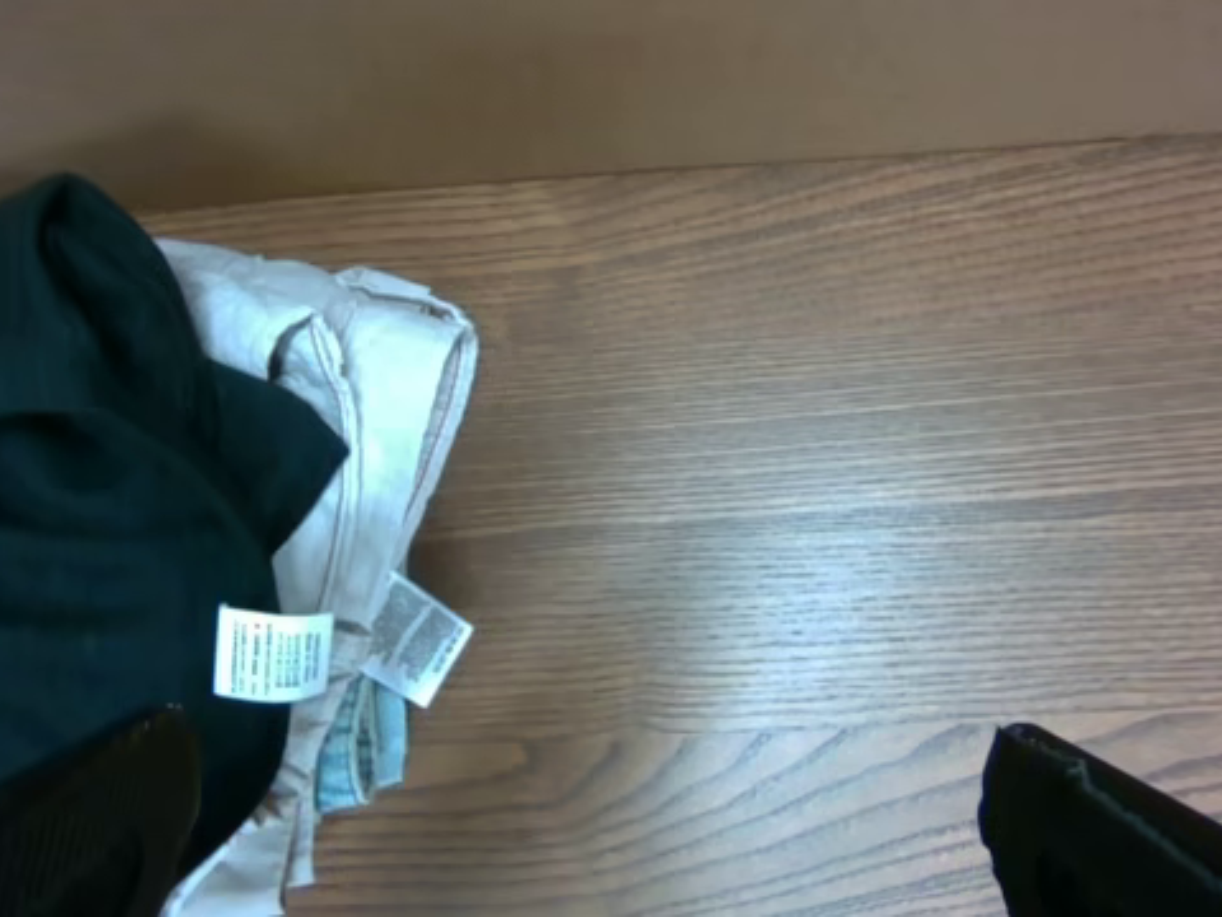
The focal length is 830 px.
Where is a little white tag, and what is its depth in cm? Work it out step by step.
Location: (273, 648)
Edge pixels: (218, 651), (326, 661)
Size in the image = √((326 - 218)² + (661 - 651)²) = 108 px
True size ≈ 3.0 cm
Distance from the camera = focal length × true size / size in the image = 830 × 3.0 / 108 = 23.1 cm
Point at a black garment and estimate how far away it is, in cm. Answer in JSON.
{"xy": [52, 482], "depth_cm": 22.3}
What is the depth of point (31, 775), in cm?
7.3
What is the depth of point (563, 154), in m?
0.360
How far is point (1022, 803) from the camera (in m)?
0.087
